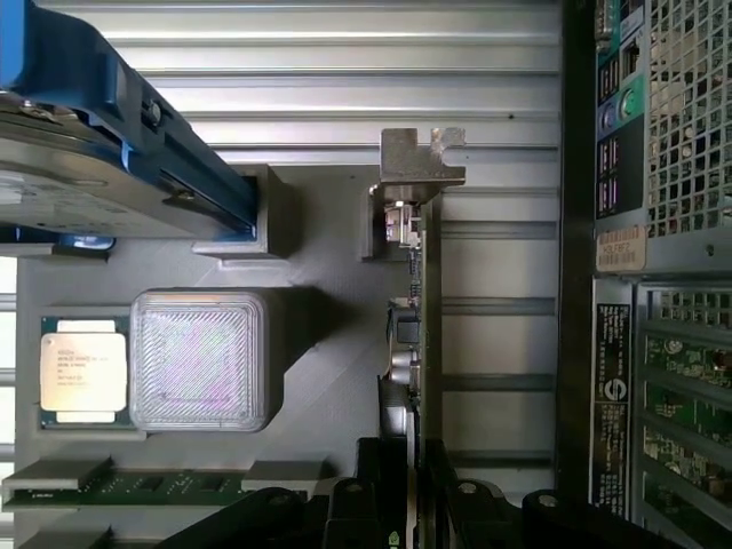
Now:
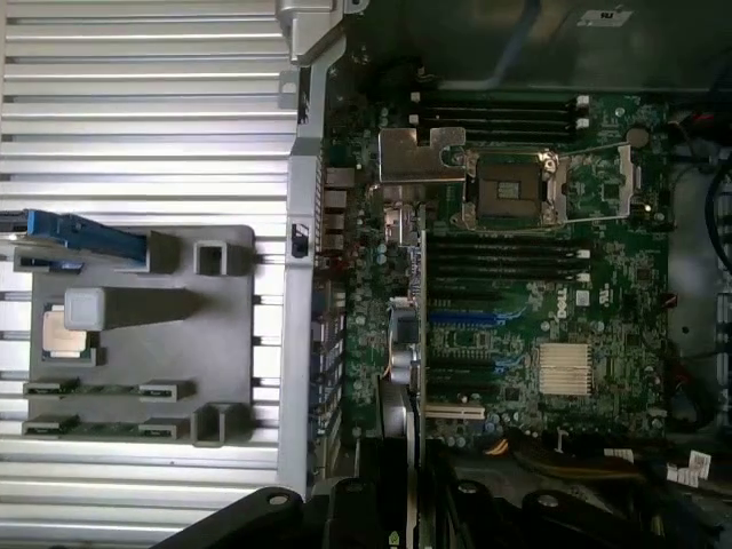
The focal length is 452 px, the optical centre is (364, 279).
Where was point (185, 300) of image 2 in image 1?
[317, 308]
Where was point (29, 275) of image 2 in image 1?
[11, 261]
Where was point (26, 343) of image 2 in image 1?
[9, 394]
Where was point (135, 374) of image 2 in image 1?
[222, 451]
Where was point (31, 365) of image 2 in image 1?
[18, 437]
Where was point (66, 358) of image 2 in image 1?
[89, 424]
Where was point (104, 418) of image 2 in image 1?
[163, 534]
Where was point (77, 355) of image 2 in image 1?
[109, 417]
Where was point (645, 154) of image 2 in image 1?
out of view
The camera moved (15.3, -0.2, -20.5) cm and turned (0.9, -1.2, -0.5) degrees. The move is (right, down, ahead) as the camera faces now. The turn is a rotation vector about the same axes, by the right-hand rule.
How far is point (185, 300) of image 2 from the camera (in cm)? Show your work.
Match in image 1: (317, 308)
Lens distortion: small
Without the rotation = (317, 308) rotated by (-0.9, 1.2, 0.5) degrees = (326, 315)
Shift in x = 326 - 185 = 141 px
Pixels from centre = 326 - 364 = -38 px
Depth = (focal length · move right - pixels from centre · move ahead) / shift = (452 · 15.3 - (-38) · (-20.5)) / 141 = (6915.6 - 779) / 141 = 6136.6 / 141 = 43.5 cm
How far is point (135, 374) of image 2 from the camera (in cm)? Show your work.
Match in image 1: (222, 451)
Lens distortion: small
Without the rotation = (222, 451) rotated by (-0.9, 1.2, 0.5) degrees = (230, 457)
Shift in x = 230 - 135 = 95 px
Pixels from centre = 230 - 364 = -134 px
Depth = (focal length · move right - pixels from centre · move ahead) / shift = (452 · 15.3 - (-134) · (-20.5)) / 95 = (6915.6 - 2747) / 95 = 4168.6 / 95 = 43.9 cm
